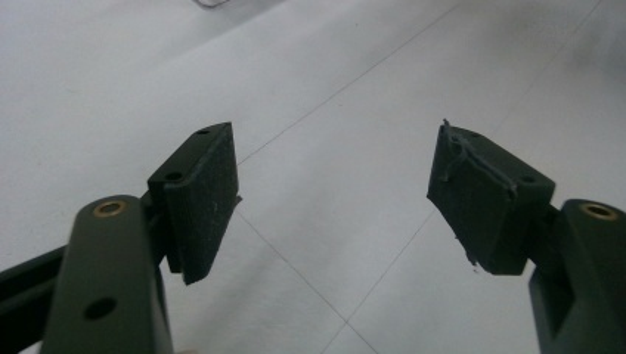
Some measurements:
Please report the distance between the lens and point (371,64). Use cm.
About 22.4cm from the camera.
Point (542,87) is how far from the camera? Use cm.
I'd estimate 24.1cm.
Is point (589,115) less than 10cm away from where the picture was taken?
No
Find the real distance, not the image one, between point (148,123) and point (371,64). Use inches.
roughly 5.9in
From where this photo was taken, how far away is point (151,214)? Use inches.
That's 3.0in.
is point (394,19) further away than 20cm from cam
Yes
